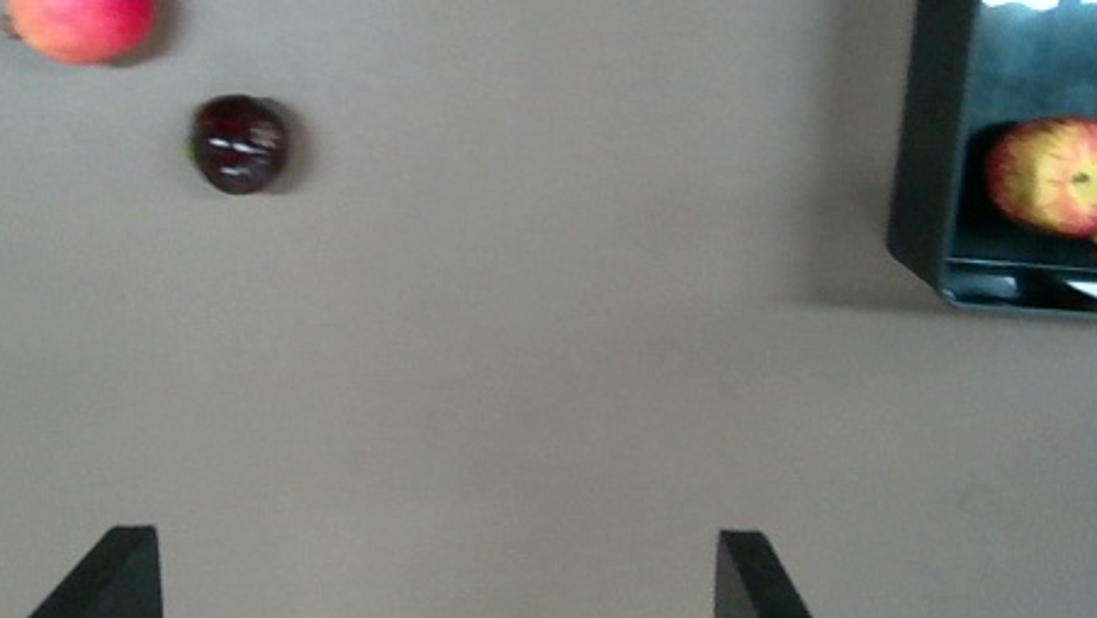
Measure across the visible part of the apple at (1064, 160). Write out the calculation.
Real size ≈ 6.6 cm
Edge pixels: (1064, 118), (1064, 234)
Size in pixels = 234 - 118 = 116 px
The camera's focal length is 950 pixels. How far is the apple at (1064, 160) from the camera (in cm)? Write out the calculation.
Distance = focal length * real size / size in pixels = 950 * 6.6 / 116 = 54.1 cm
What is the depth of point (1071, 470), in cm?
61.2
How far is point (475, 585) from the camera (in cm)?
63.8
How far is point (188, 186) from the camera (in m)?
0.607
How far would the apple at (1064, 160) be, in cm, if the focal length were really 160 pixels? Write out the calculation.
Distance = focal length * real size / size in pixels = 160 * 6.6 / 116 = 9.1 cm
